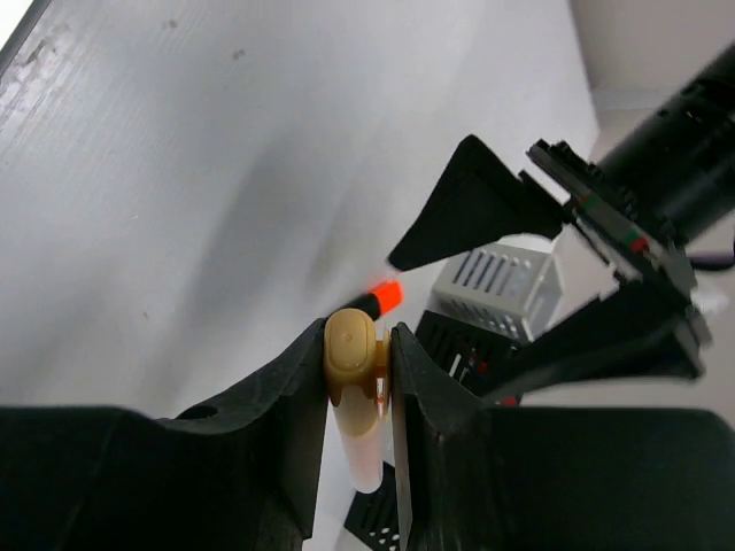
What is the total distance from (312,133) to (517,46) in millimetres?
327

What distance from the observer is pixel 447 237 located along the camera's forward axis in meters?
0.243

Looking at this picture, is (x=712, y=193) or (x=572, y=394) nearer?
(x=712, y=193)

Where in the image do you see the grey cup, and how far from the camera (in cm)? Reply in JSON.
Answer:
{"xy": [503, 285], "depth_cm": 45.6}

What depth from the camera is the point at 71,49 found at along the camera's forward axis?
0.208 meters

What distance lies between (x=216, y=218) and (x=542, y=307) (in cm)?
37.1

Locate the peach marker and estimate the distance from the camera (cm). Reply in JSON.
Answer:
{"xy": [358, 402], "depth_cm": 13.5}

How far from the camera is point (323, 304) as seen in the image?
0.372 metres

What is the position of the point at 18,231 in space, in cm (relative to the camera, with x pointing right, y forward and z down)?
(-16.8, 20.8, -1.9)

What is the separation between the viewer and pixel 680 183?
18.3cm

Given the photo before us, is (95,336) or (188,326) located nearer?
(95,336)

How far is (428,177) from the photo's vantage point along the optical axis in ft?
1.454

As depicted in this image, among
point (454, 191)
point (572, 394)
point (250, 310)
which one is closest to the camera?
point (454, 191)

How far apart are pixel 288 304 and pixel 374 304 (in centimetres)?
8.5

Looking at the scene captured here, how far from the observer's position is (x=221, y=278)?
0.968 ft

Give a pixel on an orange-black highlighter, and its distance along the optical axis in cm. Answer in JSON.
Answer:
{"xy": [386, 297], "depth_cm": 40.9}

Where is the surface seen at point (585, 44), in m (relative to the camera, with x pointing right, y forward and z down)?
(0.331, 0.713, -0.365)

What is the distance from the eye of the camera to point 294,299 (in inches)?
13.67

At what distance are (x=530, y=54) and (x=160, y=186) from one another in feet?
1.562

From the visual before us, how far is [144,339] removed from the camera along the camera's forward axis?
0.869 feet
